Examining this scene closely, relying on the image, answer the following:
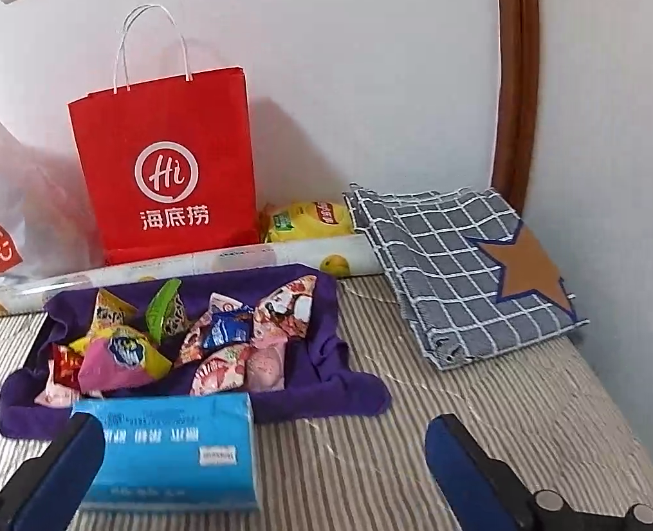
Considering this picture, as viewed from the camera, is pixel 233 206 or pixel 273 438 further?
pixel 233 206

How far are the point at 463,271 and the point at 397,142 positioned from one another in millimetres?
265

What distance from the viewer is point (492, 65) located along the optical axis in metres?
0.608

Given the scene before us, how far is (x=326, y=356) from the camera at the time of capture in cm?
36.4

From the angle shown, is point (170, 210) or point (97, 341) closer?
point (97, 341)

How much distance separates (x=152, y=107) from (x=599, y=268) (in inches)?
25.88

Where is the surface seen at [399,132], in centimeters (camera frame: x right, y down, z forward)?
(12.8, -22.6, 64.1)

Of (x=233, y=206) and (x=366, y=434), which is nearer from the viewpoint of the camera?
(x=366, y=434)

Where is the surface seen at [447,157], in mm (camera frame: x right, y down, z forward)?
(223, -198, 682)

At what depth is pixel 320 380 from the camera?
36.5cm

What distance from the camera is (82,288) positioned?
443 mm

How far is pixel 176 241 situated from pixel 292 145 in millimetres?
241

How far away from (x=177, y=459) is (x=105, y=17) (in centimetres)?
59.3

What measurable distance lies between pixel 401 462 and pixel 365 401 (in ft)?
0.221

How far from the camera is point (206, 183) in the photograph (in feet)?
1.589

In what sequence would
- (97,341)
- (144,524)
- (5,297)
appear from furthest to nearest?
(5,297), (97,341), (144,524)

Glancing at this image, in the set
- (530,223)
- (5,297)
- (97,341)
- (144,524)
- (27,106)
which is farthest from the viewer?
(530,223)

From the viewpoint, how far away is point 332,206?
2.076 feet

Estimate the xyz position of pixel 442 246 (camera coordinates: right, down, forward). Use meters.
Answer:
(0.163, -0.028, 0.538)

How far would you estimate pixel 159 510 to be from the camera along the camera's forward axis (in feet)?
0.771

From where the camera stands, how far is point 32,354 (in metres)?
0.338

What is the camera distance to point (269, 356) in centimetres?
36.5

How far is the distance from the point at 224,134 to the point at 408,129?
33.1cm
